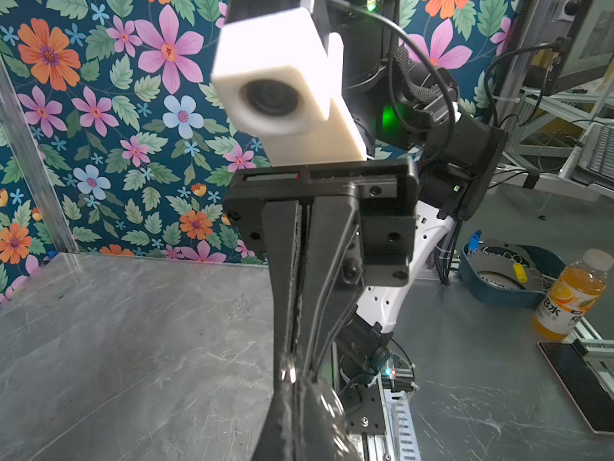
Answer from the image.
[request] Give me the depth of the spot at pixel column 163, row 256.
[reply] About 86.3 centimetres.
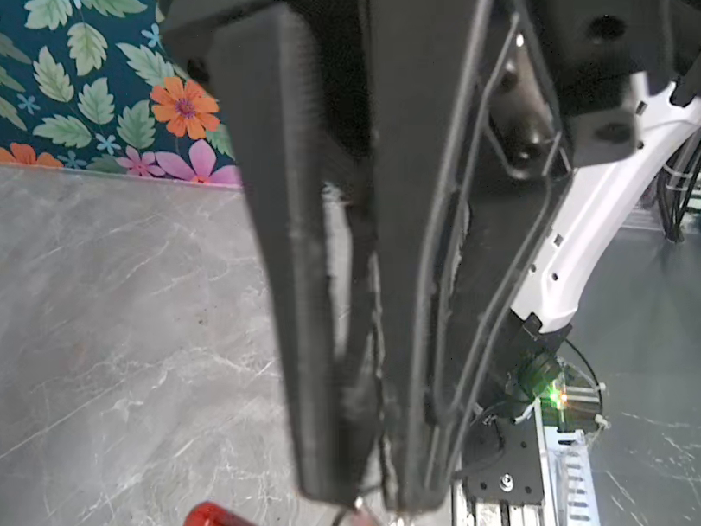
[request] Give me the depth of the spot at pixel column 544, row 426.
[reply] About 55.2 centimetres.
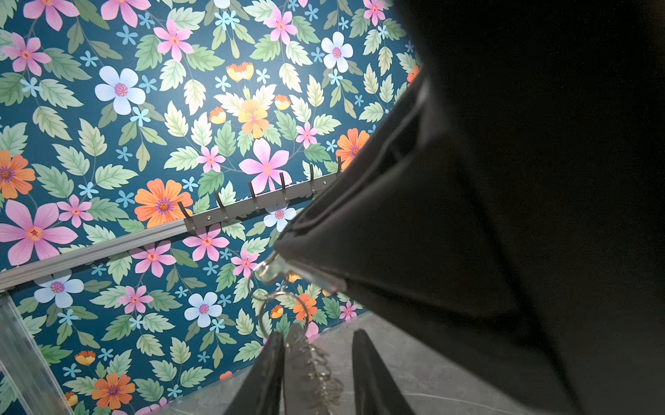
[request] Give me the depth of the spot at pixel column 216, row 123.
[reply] About 55.2 centimetres.
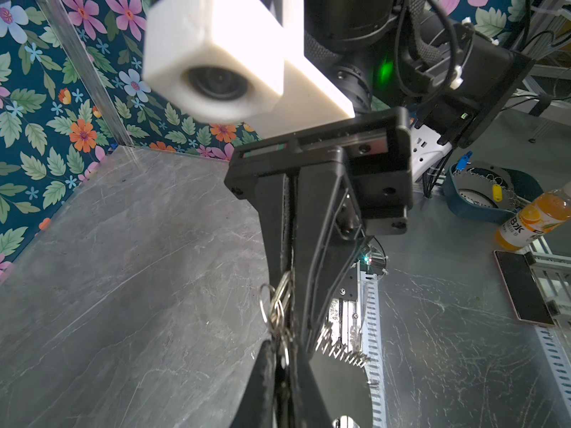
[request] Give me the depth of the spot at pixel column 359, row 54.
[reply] About 15.6 centimetres.
